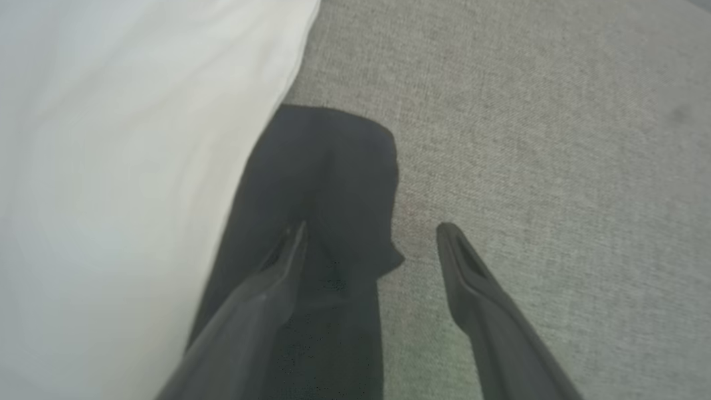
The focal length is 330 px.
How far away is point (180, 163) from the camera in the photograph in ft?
0.324

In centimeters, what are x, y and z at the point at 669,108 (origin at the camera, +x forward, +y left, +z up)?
(14.3, -14.2, 4.1)

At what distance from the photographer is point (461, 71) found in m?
0.128

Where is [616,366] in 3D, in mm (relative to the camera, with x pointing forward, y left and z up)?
(115, -94, -60)

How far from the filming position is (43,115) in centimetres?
10.0

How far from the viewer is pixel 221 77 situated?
0.352 feet

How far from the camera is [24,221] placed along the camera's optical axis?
9.4 centimetres

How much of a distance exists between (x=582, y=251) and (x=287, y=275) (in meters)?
0.108

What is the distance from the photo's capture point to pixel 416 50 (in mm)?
127

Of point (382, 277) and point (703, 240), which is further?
point (703, 240)

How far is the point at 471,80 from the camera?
0.420ft

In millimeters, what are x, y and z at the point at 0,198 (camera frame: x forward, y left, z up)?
(95, 106, 0)

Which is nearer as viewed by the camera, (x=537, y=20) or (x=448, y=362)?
(x=448, y=362)

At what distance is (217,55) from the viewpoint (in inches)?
4.27

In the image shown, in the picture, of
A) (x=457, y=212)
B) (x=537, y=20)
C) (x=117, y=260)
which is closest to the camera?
(x=117, y=260)

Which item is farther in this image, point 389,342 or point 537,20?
point 537,20

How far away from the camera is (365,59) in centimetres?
12.2

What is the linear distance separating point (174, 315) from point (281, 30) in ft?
0.313

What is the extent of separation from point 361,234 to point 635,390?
115 millimetres

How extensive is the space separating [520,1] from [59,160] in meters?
0.185

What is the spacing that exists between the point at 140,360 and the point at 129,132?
0.067 metres

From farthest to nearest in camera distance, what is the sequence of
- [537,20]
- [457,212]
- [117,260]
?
[537,20] > [457,212] > [117,260]

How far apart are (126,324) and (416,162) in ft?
0.331
